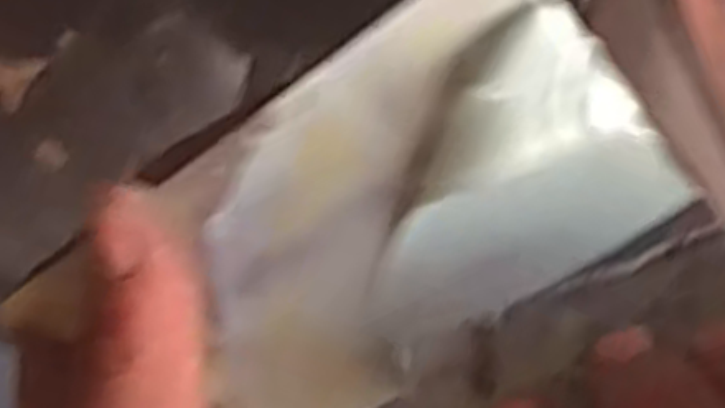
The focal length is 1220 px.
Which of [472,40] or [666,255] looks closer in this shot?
[472,40]

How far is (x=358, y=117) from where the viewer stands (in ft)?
0.817

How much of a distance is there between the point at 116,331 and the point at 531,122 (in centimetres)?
9.4

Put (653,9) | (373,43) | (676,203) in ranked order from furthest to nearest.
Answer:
(653,9)
(676,203)
(373,43)

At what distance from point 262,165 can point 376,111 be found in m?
0.027

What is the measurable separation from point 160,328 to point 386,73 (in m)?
0.069

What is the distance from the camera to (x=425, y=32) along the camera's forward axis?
239 millimetres

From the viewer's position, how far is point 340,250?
0.266m

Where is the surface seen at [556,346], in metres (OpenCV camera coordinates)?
(0.043, 0.031, 0.270)

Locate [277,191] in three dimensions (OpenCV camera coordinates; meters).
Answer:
(-0.018, -0.003, 0.259)

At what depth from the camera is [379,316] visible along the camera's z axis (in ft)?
0.897

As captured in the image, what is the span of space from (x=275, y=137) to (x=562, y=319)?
76 mm

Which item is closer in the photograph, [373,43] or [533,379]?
[373,43]

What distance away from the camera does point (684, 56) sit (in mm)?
626

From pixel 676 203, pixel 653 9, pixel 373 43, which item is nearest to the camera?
pixel 373 43

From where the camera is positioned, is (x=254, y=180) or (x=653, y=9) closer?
(x=254, y=180)

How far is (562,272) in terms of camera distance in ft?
0.894

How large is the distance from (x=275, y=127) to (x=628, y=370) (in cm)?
8.8

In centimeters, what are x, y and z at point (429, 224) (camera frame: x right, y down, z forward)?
(1.4, 0.4, 26.0)

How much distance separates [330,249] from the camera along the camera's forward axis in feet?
0.872

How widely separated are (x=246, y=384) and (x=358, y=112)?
7.4 cm

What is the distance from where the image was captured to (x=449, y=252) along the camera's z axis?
265 mm

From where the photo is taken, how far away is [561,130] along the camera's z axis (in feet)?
0.814
